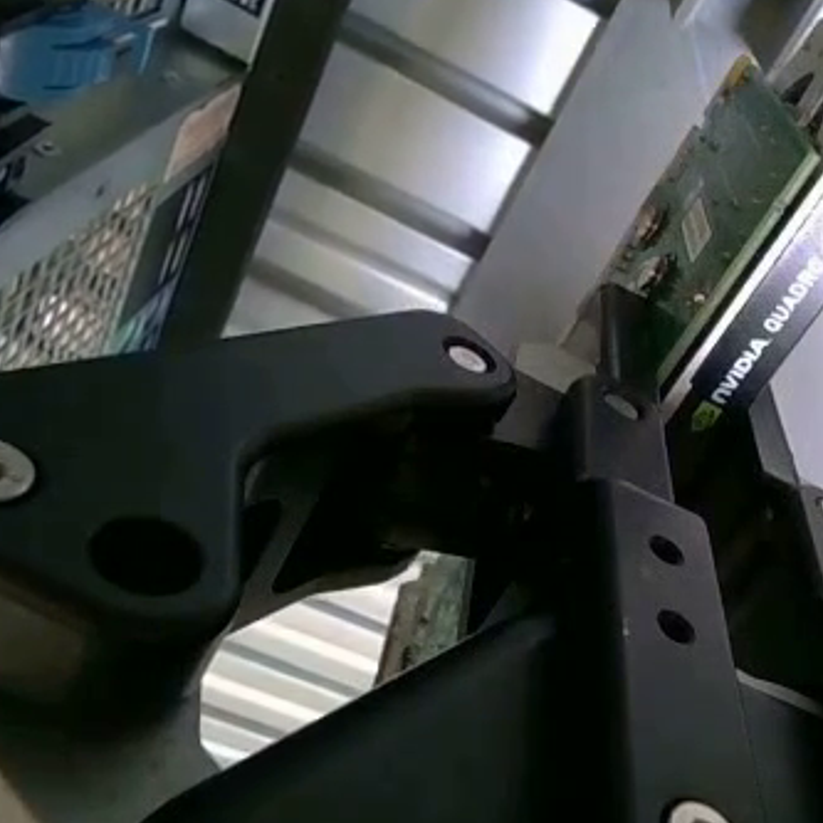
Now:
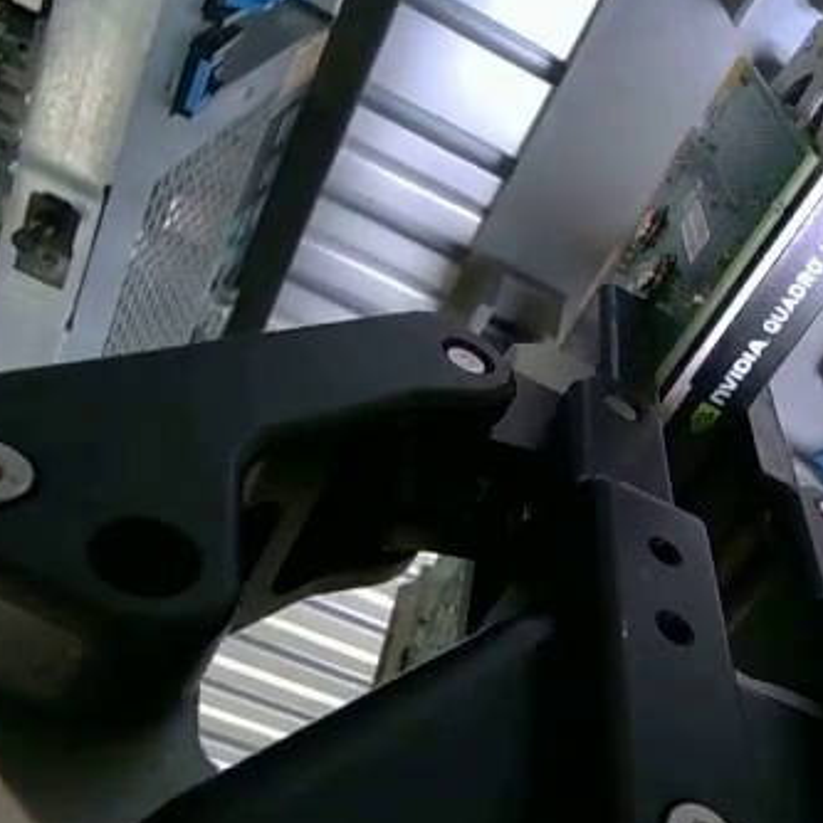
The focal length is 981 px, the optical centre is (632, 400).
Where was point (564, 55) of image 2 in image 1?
[547, 108]
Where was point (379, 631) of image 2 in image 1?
hidden
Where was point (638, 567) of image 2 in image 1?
on the gripper
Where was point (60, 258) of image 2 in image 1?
out of view
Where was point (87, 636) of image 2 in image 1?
on the gripper
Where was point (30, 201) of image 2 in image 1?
out of view
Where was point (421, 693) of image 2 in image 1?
on the gripper
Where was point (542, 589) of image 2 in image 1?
on the gripper
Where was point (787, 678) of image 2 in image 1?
on the gripper
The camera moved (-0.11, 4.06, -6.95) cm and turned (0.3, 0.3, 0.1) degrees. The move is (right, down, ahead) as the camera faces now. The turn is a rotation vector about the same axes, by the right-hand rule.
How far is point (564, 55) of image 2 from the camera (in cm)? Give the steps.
Match in image 1: (547, 108)
Lens distortion: small
Without the rotation = (547, 108) rotated by (-0.3, -0.3, -0.1) degrees = (541, 114)
Parallax in y = 114 − 55 = 59 px
Pixels from centre = 114 − 400 = -286 px
Depth = (focal length × move down − pixels from centre × move ahead) / parallax = (981 × 4.06 − (-286) × (-6.95)) / 59 = (3982.86 − 1987.7) / 59 = 1995.16 / 59 = 33.8 cm
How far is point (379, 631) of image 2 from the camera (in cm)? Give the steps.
Match in image 1: hidden, so can't triangulate
Estimated depth ≈ 47.8 cm
